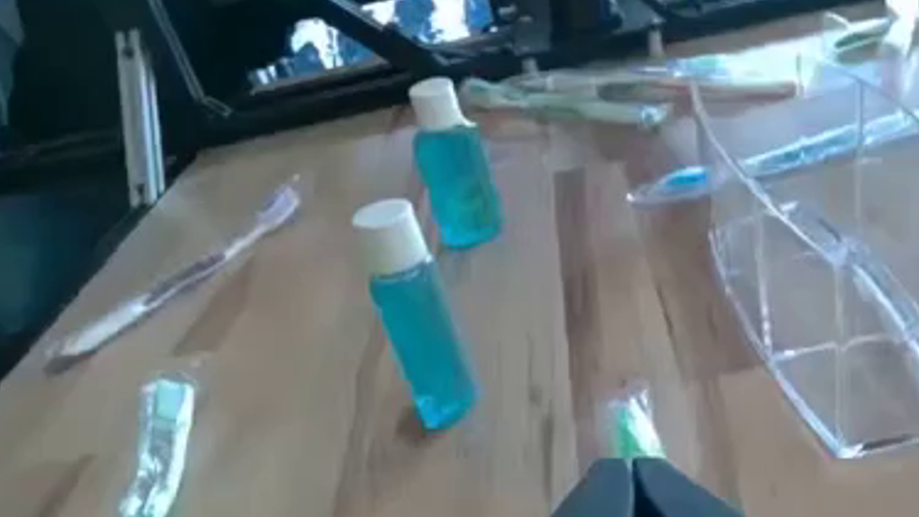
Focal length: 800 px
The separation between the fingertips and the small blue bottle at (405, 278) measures 19.1 cm.
